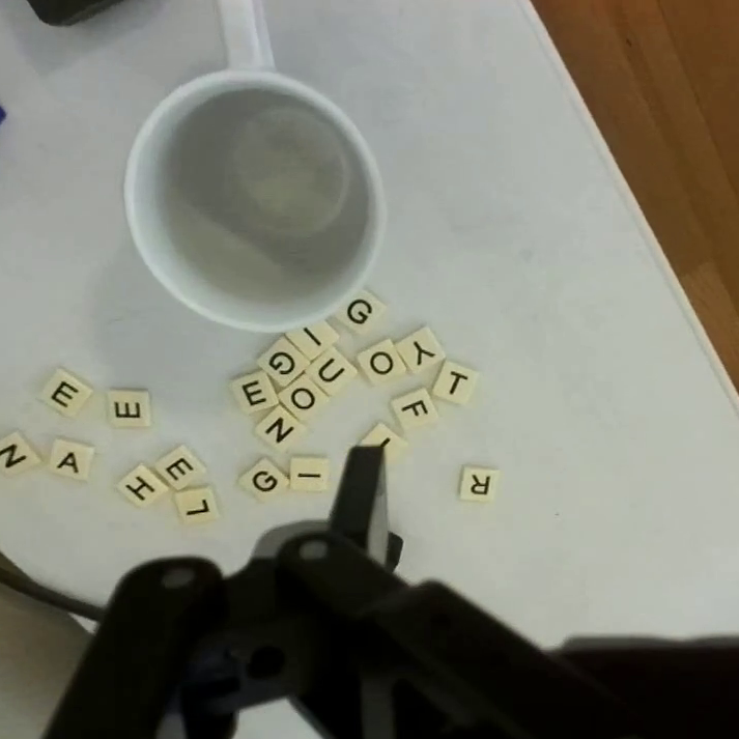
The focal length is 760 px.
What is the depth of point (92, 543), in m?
0.39
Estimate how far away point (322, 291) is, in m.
0.27
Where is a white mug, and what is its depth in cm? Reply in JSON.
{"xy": [255, 203], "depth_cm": 33.0}
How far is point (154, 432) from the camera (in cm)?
37.3
